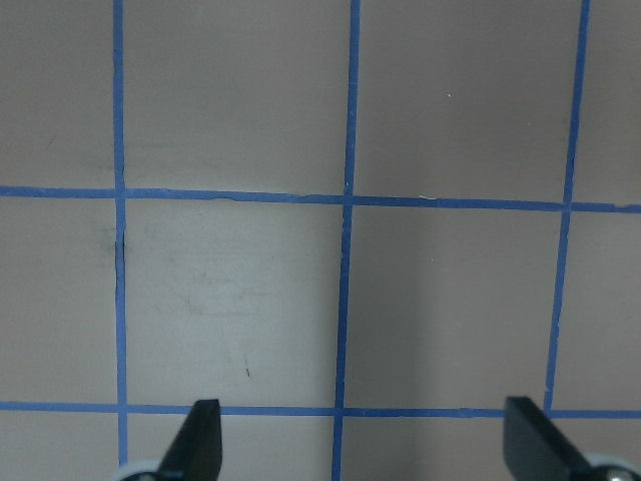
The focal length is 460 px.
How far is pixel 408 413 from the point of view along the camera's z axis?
0.525 metres

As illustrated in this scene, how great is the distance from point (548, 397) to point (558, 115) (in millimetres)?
315

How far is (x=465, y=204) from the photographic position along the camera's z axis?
0.502m

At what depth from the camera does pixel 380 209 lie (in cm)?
49.9

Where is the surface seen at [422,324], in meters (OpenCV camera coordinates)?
(0.108, 0.094, 0.514)

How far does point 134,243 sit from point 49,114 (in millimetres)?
156

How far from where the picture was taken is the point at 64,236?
0.490 meters

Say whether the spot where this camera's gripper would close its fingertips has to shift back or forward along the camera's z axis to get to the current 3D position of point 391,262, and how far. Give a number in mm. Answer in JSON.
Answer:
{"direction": "forward", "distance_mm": 345}

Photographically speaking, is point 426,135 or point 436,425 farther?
point 436,425

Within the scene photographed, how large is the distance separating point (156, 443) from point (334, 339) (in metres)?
0.231

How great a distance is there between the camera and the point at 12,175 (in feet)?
1.578

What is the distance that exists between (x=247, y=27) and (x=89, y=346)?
37.9 cm

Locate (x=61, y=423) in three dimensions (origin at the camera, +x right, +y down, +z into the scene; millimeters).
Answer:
(-292, 204, 512)

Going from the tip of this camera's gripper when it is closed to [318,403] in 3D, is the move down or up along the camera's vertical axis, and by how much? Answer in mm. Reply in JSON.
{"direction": "down", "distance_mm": 125}

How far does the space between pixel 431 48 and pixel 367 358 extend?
13.34 inches

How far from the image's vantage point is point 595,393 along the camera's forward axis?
1.740 ft

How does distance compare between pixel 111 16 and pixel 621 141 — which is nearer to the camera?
pixel 111 16

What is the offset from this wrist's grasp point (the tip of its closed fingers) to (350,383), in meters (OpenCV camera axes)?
(0.016, 0.102, 0.359)

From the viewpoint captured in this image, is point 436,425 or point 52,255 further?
point 436,425

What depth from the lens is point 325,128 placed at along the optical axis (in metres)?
0.487

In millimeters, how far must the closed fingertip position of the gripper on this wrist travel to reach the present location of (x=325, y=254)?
345

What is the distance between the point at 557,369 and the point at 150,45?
0.563 m

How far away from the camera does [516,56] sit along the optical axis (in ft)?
1.594

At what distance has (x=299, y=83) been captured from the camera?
1.579 ft

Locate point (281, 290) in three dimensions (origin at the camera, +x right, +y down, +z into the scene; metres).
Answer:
(-0.047, 0.055, 0.505)
